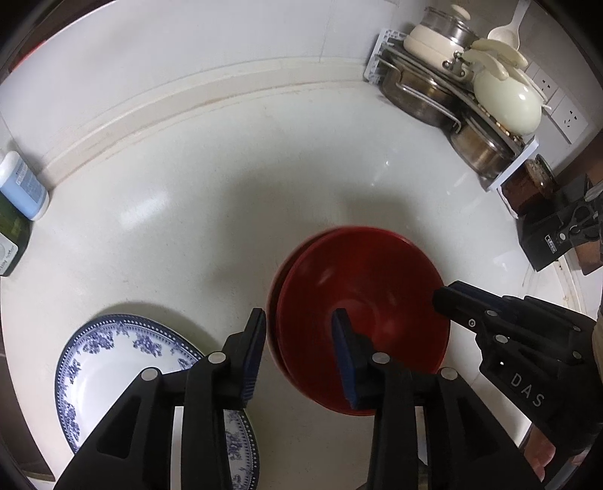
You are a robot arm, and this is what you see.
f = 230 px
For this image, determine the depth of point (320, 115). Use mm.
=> 332 millimetres or so.
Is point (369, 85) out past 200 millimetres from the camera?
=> Yes.
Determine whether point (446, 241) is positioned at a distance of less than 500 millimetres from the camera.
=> Yes.
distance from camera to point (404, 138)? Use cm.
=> Approximately 35.0 centimetres.
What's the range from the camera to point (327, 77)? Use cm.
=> 38.7 centimetres, roughly.
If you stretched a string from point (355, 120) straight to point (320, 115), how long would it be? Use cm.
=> approx 6.3 centimetres
